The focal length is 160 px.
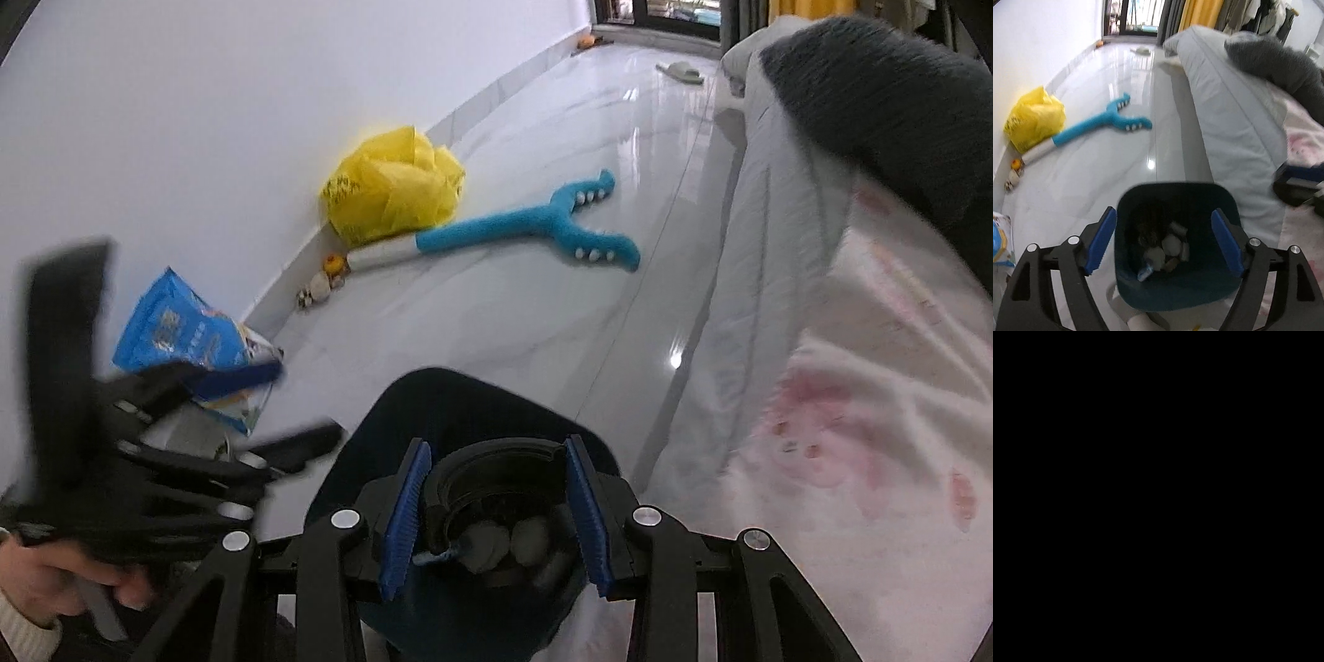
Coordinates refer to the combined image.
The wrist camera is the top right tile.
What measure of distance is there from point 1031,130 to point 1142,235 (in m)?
0.613

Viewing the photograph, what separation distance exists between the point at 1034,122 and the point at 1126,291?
0.671m

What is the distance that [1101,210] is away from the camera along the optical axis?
498 mm

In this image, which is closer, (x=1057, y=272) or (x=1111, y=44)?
(x=1057, y=272)

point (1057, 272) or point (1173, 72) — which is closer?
point (1057, 272)

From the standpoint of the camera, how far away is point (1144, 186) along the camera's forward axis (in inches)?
10.40

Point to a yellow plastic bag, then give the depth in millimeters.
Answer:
(1034,117), 477 millimeters

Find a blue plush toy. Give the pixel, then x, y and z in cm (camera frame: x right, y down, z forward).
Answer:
(1102, 122), at (-25.5, -19.8, 67.3)

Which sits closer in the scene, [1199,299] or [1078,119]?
[1199,299]

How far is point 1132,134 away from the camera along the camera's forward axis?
0.691m

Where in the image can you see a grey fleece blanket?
(1292, 66)

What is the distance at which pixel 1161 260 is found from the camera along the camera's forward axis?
1.366ft

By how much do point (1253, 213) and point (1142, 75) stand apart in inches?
43.22

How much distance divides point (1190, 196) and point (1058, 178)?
1.686 feet

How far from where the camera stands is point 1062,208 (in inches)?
18.63

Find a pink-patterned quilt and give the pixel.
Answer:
(1312, 152)

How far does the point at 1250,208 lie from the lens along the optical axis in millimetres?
244

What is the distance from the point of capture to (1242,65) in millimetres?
285

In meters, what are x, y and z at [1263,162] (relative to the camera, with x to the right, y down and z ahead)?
(0.185, -0.006, 0.232)

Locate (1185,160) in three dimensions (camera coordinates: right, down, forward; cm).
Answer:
(11.3, -2.0, 65.4)

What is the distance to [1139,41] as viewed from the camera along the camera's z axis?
1.478 metres

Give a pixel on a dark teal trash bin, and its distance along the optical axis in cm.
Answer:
(1176,193), 29.1 cm
